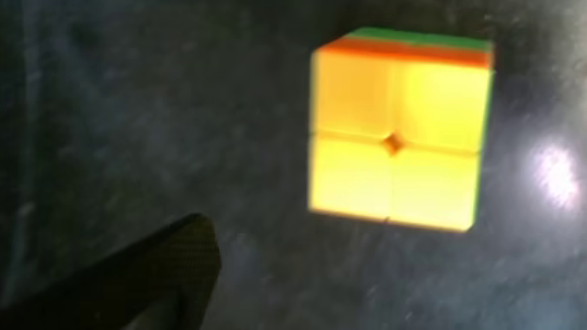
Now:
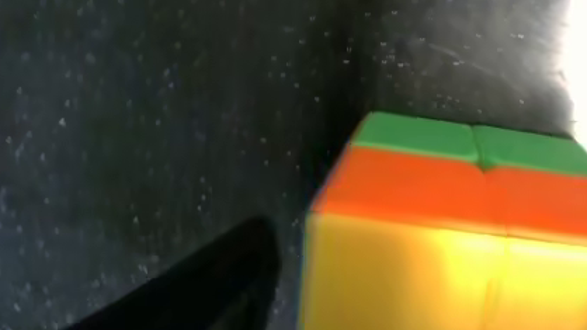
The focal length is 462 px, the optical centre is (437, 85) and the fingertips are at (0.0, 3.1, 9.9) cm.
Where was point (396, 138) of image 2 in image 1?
[373, 35]
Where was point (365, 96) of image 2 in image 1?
[358, 12]
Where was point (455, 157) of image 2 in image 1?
[403, 41]
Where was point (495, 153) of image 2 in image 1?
[426, 41]
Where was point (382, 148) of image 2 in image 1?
[363, 37]
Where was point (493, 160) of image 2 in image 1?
[422, 43]
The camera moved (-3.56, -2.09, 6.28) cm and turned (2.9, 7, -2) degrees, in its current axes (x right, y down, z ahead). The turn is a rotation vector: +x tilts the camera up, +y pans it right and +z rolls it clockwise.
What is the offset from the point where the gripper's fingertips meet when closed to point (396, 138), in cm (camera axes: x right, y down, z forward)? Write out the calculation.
In image 1: (373, 35)
Lens distortion: small
Corrected for the turn = (373, 35) rotated by (-2.9, -7, 2) degrees = (316, 54)
Disparity in y = 54 - 138 = -84 px
Pixels from centre = 54 - 85 = -31 px
Depth = (focal length * move down - pixels from centre * move ahead) / disparity = (462 * (-2.09) - (-31) * 6.28) / (-84) = (-965.58 - (-194.68)) / (-84) = -770.9 / (-84) = 9.2 cm
Right of the camera = (x - centre x) * depth / focal length = (396 - 437) * 9.2 / 462 = -0.8 cm
Down from the camera = (y - centre y) * depth / focal length = (138 - 85) * 9.2 / 462 = 1.1 cm
Offset = (right, down, depth) - fingertips = (-0.8, 1.1, 9.2) - (0.0, 3.1, 9.9) = (-0.8, -2.0, -0.7) cm
Between the fingers? no
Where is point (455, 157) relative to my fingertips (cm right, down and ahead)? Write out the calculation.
In image 1: (403, 41)
Lens distortion: small
Corrected for the turn = (403, 41) rotated by (-2.9, -7, 2) degrees = (347, 62)
Disparity in x = 347 - 455 = -108 px
Pixels from centre = 347 - 437 = -90 px
Depth = (focal length * move right - pixels from centre * move ahead) / disparity = (462 * (-3.56) - (-90) * 6.28) / (-108) = (-1644.72 - (-565.2)) / (-108) = -1079.52 / (-108) = 10.0 cm
Right of the camera = (x - centre x) * depth / focal length = (455 - 437) * 10.0 / 462 = 0.4 cm
Down from the camera = (y - centre y) * depth / focal length = (157 - 85) * 10.0 / 462 = 1.6 cm
Offset = (right, down, depth) - fingertips = (0.4, 1.6, 10.0) - (0.0, 3.1, 9.9) = (0.4, -1.5, 0.1) cm
Between the fingers? maybe
